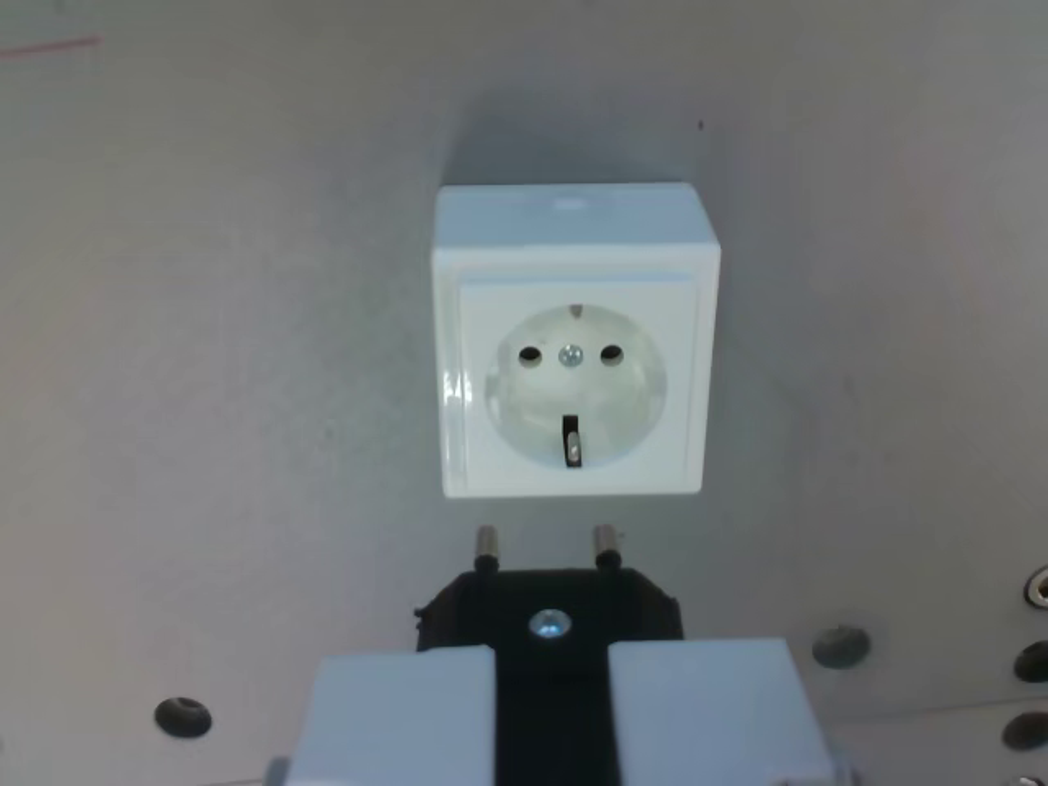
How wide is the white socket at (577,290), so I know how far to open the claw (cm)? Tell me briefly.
From the image, the width of the white socket at (577,290) is estimated at 5.9 cm.
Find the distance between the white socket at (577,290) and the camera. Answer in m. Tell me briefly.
The white socket at (577,290) has a depth from the camera of 0.205 m.
